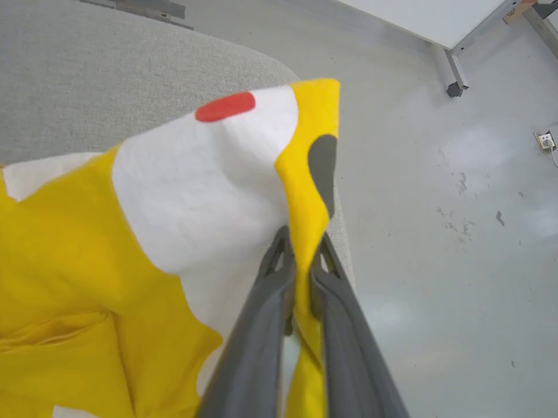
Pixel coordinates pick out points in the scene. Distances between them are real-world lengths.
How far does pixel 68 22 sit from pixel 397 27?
1.085 m

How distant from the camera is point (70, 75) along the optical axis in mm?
225

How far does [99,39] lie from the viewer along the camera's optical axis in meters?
0.249

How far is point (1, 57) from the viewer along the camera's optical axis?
0.207 metres

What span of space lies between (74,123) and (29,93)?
0.119 ft

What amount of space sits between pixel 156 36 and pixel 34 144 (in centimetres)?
16.0

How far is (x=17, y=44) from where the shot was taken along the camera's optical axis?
0.216 meters

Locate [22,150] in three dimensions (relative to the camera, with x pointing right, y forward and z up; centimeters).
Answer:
(-16.9, 19.2, 3.9)

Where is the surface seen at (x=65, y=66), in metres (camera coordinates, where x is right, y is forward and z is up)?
(-0.166, 0.226, 0.111)

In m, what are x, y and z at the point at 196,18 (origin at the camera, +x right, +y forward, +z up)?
(-0.207, 0.723, 0.481)

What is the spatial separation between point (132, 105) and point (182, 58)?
8.1 centimetres

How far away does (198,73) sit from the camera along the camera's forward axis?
0.931 feet

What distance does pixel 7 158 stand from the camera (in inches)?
7.33

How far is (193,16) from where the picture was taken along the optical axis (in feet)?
2.365

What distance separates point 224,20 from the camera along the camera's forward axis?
29.64 inches

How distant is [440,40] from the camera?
3.484ft
